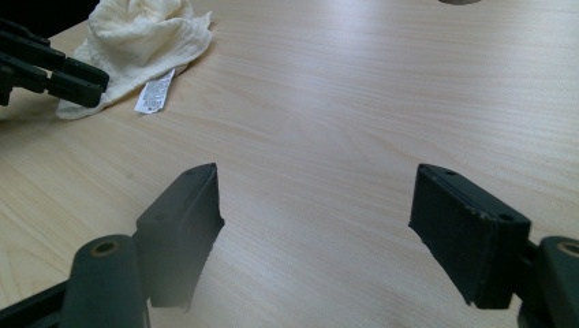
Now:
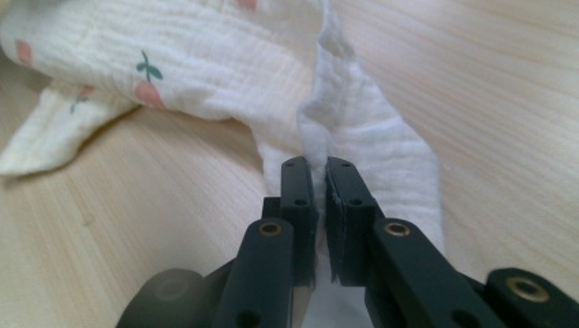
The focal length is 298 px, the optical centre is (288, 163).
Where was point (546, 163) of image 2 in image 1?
[377, 92]
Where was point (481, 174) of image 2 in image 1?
[345, 104]
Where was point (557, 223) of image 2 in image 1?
[381, 114]
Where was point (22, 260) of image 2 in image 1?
[93, 203]
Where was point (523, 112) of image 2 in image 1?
[365, 74]
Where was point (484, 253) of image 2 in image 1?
[347, 134]
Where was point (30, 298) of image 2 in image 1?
[106, 215]
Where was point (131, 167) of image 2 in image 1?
[148, 148]
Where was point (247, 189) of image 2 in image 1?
[221, 140]
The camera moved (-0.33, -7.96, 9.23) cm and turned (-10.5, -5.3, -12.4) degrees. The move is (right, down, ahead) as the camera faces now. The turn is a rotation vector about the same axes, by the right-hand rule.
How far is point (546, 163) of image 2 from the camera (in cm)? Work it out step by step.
Same point in image 1: (377, 92)
Lens distortion: small
Without the rotation = (377, 92) rotated by (10.5, 5.3, 12.4) degrees = (435, 54)
Disparity in x = 435 - 546 = -111 px
Pixels from centre = 435 - 288 = 147 px
Depth = (focal length · move right - pixels from centre · move ahead) / disparity = (298 · (-0.33) - 147 · 9.23) / (-111) = (-98.34 - 1356.81) / (-111) = -1455.15 / (-111) = 13.1 cm
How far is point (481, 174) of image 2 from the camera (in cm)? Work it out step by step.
Same point in image 1: (345, 104)
Lens distortion: small
Without the rotation = (345, 104) rotated by (10.5, 5.3, 12.4) degrees = (396, 61)
Disparity in y = 61 - 174 = -113 px
Pixels from centre = 61 - 163 = -102 px
Depth = (focal length · move down - pixels from centre · move ahead) / disparity = (298 · (-7.96) - (-102) · 9.23) / (-113) = (-2372.08 - (-941.46)) / (-113) = -1430.62 / (-113) = 12.7 cm
